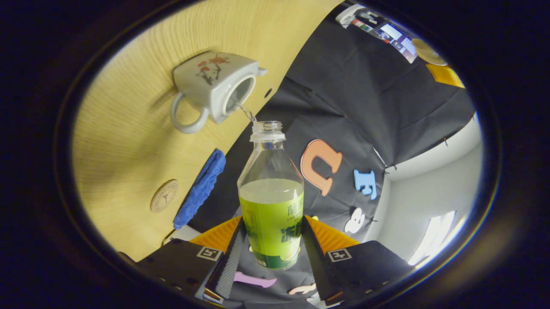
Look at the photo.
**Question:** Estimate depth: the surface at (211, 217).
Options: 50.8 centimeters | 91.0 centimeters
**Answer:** 50.8 centimeters

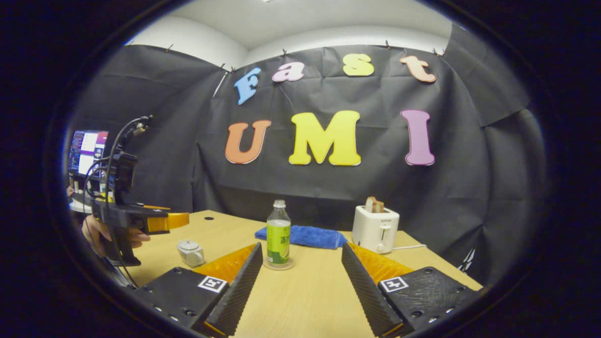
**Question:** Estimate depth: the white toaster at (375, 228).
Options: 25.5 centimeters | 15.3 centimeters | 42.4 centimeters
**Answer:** 42.4 centimeters

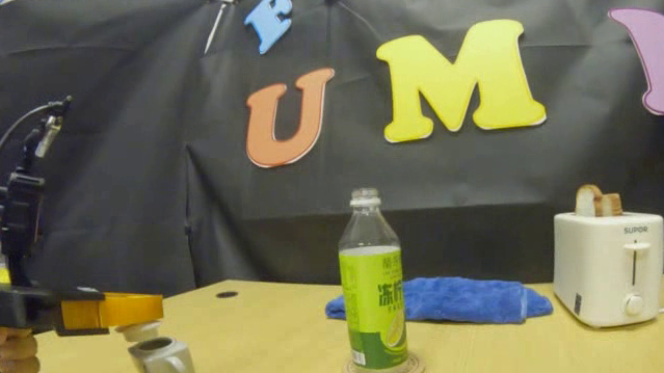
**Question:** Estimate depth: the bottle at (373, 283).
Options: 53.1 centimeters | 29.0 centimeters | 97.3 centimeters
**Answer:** 29.0 centimeters

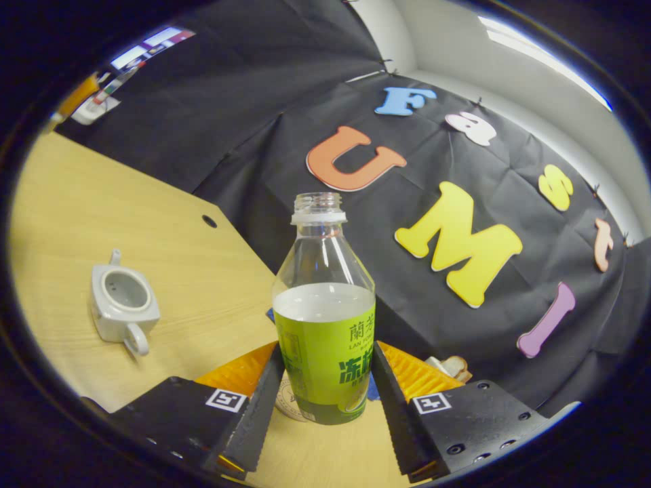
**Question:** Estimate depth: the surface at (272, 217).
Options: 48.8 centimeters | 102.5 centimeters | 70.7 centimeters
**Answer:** 70.7 centimeters

